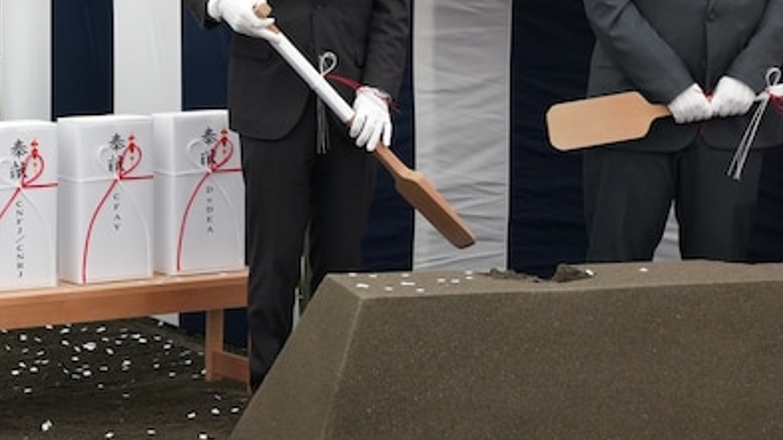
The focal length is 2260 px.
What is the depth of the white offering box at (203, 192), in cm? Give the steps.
Opposite edges: (197, 111), (200, 273)
True span ≈ 38.3 cm
Span in pixels = √((200 - 197)² + (273 - 111)²) = 162 px
Depth = focal length · true span / span in pixels = 2260 · 38.3 / 162 = 534.3 cm
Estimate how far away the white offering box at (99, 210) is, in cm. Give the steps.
Opposite edges: (104, 115), (107, 282)
True span ≈ 38.7 cm
Span in pixels = √((107 - 104)² + (282 - 115)²) = 167 px
Depth = focal length · true span / span in pixels = 2260 · 38.7 / 167 = 523.7 cm
